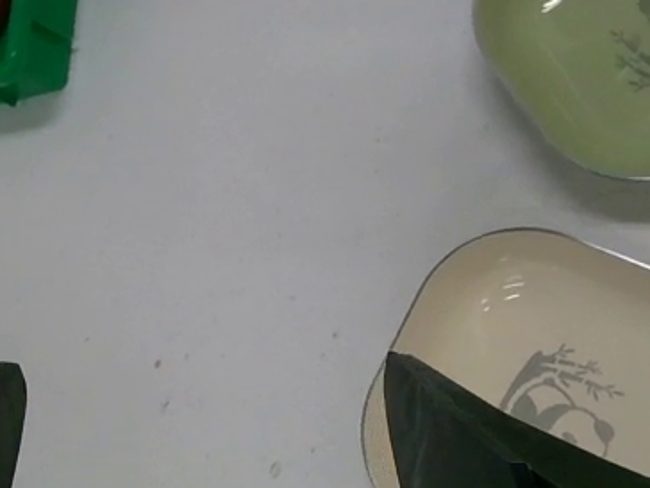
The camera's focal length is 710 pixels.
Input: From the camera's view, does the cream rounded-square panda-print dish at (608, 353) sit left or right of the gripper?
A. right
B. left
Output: A
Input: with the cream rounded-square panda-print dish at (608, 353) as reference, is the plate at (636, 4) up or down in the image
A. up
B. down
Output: A
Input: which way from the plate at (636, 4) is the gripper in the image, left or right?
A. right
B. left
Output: B
